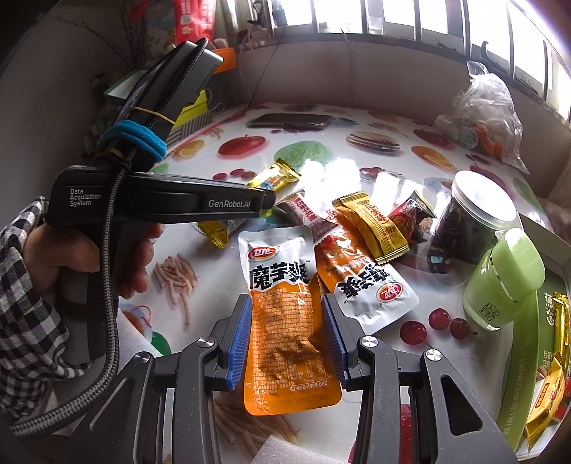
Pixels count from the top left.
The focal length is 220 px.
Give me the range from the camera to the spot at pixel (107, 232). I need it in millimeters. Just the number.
68
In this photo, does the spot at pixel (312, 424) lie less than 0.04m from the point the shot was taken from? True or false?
False
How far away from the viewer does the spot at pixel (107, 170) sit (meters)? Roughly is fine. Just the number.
0.07
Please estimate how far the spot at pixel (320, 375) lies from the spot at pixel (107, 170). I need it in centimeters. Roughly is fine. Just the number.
14
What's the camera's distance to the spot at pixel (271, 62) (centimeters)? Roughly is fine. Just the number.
48
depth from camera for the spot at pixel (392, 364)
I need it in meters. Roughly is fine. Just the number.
0.06
